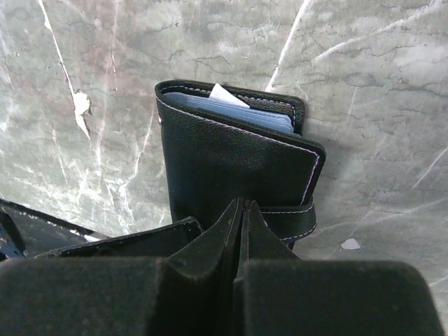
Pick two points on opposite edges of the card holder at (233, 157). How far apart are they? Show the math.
Actual size: about 8.2 cm
Edges: (163, 149), (319, 174)
Size in pixels = sqrt((319 - 163)^2 + (174 - 149)^2) = 158 px
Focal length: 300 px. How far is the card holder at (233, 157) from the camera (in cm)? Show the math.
Distance = focal length * actual size / size in pixels = 300 * 8.2 / 158 = 15.6 cm
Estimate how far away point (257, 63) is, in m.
0.128
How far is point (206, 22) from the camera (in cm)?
12.6
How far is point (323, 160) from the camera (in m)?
0.136
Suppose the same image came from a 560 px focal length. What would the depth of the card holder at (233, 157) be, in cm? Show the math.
Distance = focal length * actual size / size in pixels = 560 * 8.2 / 158 = 29.1 cm
